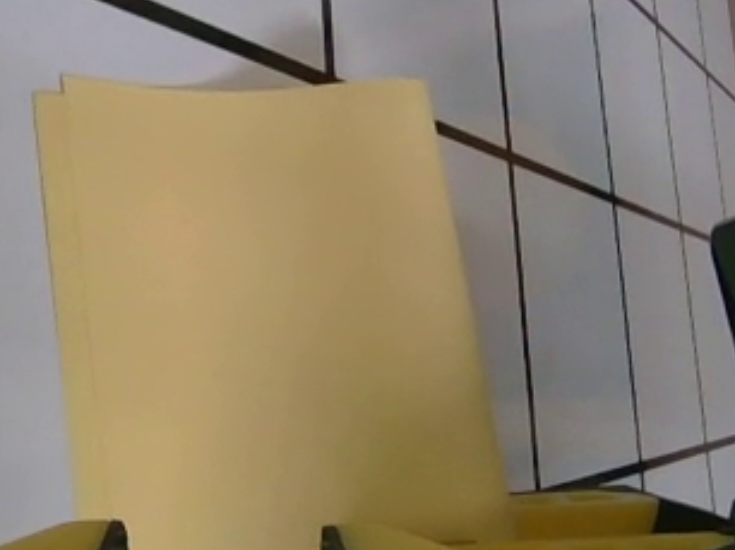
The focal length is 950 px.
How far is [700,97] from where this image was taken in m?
0.545

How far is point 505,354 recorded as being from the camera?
0.913ft

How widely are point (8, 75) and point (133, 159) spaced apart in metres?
0.027

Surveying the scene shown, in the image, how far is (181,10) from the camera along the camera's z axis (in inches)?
6.69

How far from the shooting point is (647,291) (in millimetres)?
407

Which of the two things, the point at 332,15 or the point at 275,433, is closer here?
the point at 275,433

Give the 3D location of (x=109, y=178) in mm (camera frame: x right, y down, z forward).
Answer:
(-42, -15, 149)

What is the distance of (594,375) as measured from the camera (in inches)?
13.38

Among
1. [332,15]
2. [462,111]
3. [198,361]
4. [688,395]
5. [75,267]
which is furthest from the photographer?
[688,395]

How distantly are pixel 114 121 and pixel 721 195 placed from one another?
18.59 inches

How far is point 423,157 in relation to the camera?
0.627ft

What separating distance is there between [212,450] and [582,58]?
0.858ft

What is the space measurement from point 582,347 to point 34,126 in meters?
0.236

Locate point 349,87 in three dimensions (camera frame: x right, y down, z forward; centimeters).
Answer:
(-0.4, -3.7, 18.7)

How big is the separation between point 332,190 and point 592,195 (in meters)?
0.199

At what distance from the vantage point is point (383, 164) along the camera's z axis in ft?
0.616

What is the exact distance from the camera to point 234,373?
6.59 inches

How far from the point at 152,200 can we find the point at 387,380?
0.057 meters

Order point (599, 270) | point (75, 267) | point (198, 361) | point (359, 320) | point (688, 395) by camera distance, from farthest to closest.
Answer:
point (688, 395) → point (599, 270) → point (359, 320) → point (198, 361) → point (75, 267)

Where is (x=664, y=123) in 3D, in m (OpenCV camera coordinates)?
(0.137, -0.072, 0.470)

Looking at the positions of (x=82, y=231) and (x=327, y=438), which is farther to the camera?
(x=327, y=438)

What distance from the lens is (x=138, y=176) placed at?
155 mm

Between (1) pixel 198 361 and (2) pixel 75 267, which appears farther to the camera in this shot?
(1) pixel 198 361
